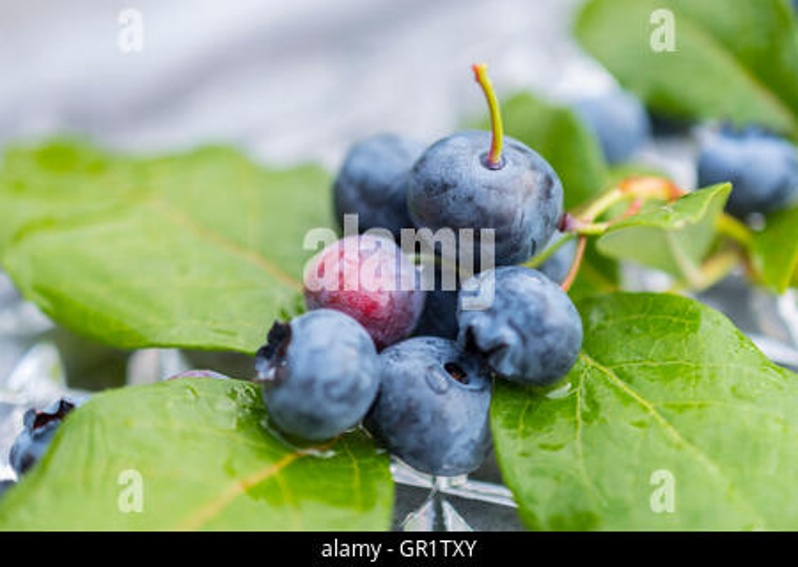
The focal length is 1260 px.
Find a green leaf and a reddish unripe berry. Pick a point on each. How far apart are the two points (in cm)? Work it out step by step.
Green leaf: at (669, 233), depth ≈ 13.8 cm
Reddish unripe berry: at (367, 286), depth ≈ 12.2 cm
Gap across the image ≈ 3.3 cm
Depth gap = 13.8 - 12.2 = 1.6 cm
Straight-line distance = sqrt(gap across the image^2 + depth gap^2) = sqrt(3.3^2 + 1.6^2) = 3.7 cm
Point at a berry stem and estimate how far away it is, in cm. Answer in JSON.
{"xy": [495, 116], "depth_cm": 11.6}
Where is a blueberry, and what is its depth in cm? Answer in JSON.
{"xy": [486, 194], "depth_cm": 11.7}
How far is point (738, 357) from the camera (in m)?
0.119
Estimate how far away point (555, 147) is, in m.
0.154
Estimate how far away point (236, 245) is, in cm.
15.1
